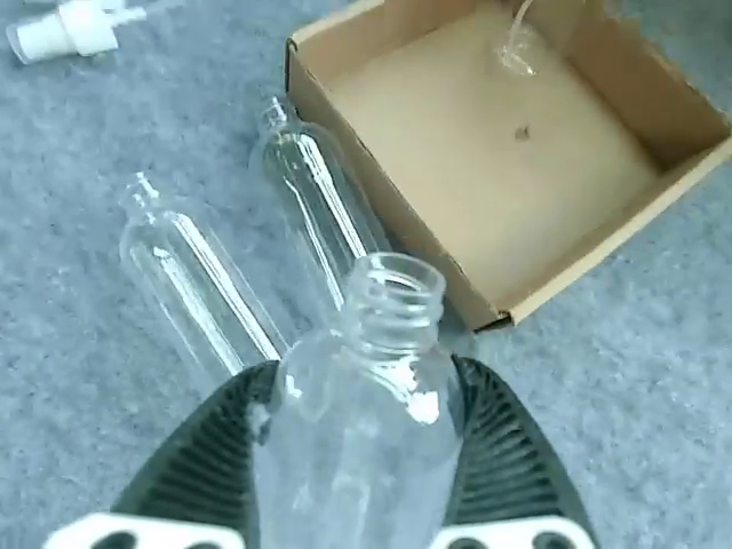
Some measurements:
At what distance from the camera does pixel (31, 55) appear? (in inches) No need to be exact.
Measured from the camera, pixel (31, 55) is 9 in away.
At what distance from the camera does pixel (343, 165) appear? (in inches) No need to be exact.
Measured from the camera, pixel (343, 165) is 9 in away.
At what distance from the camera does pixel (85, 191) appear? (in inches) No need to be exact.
Measured from the camera, pixel (85, 191) is 9 in away.
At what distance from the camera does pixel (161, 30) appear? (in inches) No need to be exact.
Measured from the camera, pixel (161, 30) is 10 in away.
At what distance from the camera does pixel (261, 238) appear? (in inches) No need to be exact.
Measured from the camera, pixel (261, 238) is 9 in away.
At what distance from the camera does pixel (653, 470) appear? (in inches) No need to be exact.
Measured from the camera, pixel (653, 470) is 9 in away.
